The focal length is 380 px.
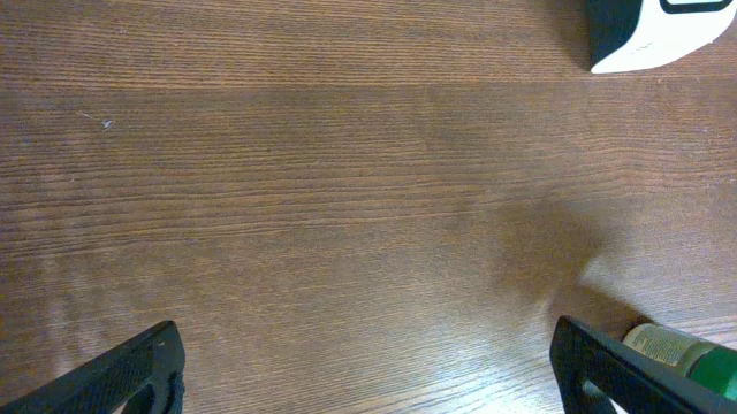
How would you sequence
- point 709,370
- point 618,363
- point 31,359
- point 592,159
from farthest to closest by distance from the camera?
point 592,159
point 709,370
point 31,359
point 618,363

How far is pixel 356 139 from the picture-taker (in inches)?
11.18

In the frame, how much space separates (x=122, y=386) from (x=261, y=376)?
0.22m

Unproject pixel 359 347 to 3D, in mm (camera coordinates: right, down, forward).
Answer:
(-7, 108, 289)

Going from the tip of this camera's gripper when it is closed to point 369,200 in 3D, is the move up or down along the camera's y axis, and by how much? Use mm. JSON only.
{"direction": "up", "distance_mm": 39}

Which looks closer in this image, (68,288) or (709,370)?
(68,288)

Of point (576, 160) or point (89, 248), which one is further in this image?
point (576, 160)

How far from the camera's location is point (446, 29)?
11.75 inches

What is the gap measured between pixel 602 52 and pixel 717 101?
164mm

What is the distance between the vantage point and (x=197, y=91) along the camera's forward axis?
25.8 centimetres

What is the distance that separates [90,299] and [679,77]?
0.53m

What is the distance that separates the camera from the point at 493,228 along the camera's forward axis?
0.31 meters

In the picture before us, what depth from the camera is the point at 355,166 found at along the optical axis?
0.28 m

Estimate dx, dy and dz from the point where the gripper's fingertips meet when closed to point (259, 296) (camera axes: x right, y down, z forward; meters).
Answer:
(-0.078, 0.030, 0.176)

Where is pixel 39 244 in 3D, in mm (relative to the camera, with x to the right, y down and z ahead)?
(-213, 23, 239)

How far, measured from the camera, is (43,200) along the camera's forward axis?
0.24 m

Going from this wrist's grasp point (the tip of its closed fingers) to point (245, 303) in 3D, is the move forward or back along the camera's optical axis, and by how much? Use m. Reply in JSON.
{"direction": "forward", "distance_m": 0.174}

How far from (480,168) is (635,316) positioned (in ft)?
0.70

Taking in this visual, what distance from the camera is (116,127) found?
9.73 inches

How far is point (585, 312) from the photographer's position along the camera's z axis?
13.21 inches

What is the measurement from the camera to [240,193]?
266 millimetres

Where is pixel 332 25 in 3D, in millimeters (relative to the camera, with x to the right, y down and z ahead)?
(-27, -136, 278)

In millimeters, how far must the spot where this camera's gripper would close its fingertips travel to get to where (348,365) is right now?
212

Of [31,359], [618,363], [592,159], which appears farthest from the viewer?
[592,159]

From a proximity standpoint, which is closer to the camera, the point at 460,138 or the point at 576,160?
the point at 460,138

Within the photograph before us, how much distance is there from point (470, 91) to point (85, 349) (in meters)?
0.34

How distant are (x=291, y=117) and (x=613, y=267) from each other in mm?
313
